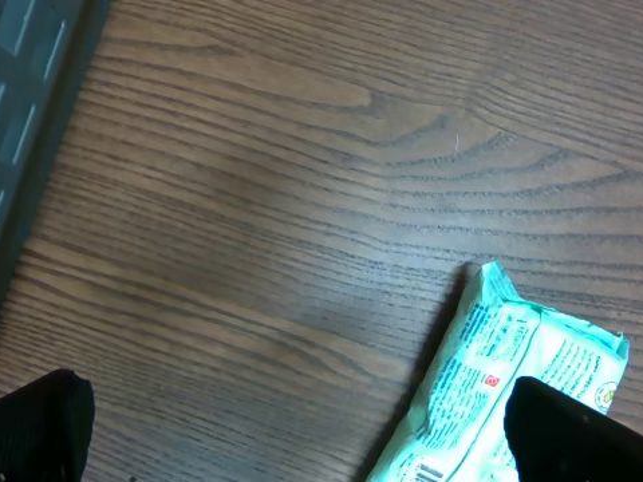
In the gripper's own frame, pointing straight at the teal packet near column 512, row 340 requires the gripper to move down.
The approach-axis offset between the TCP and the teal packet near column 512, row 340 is 0.074 m.
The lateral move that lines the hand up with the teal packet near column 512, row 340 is 0.092 m right.
